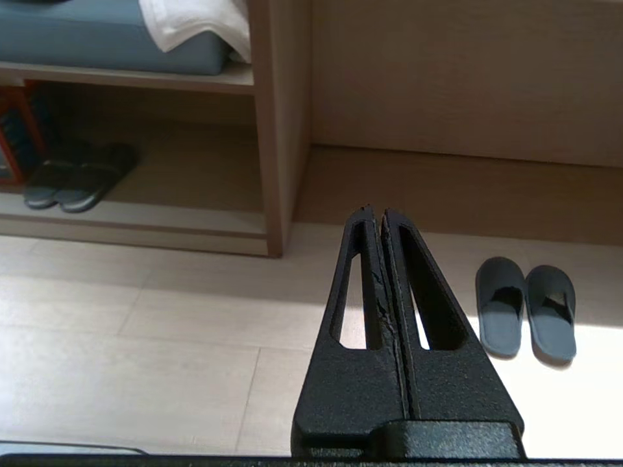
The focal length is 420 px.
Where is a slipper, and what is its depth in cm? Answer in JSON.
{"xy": [501, 284], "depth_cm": 91.3}
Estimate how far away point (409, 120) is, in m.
1.32
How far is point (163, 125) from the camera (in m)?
1.30
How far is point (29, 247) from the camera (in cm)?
100.3
